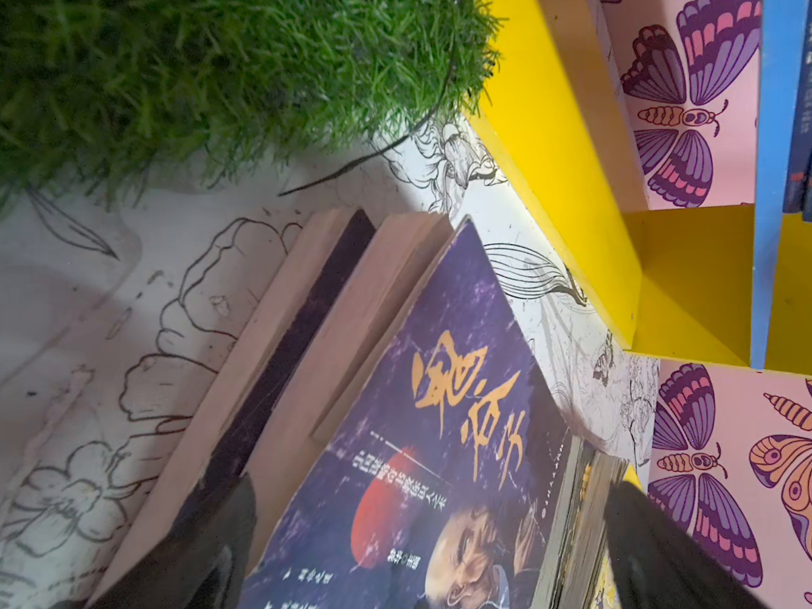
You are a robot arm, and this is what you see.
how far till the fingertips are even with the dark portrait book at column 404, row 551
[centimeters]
Roughly 3.0 centimeters ahead of the tips.
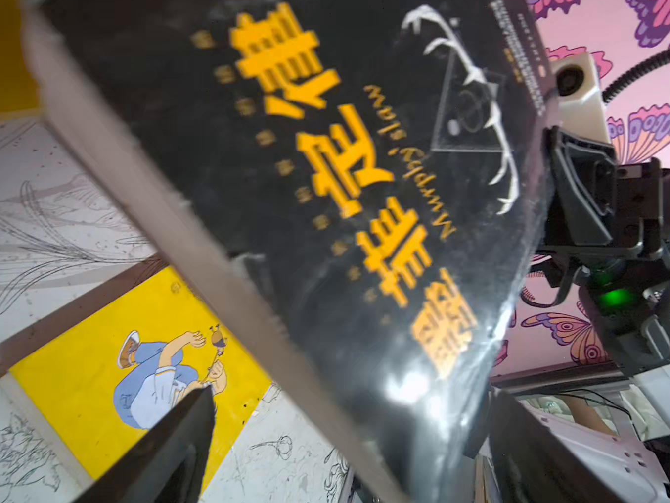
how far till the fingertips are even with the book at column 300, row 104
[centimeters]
Roughly 1.1 centimeters ahead of the tips.
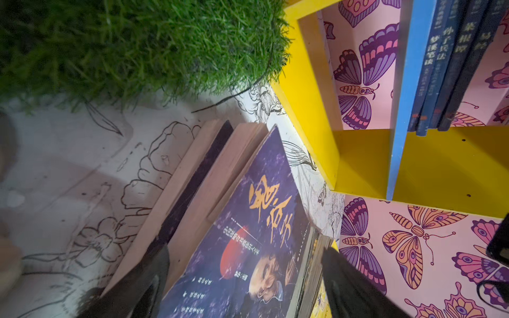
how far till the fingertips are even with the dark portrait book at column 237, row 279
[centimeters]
Roughly 2.6 centimeters ahead of the tips.
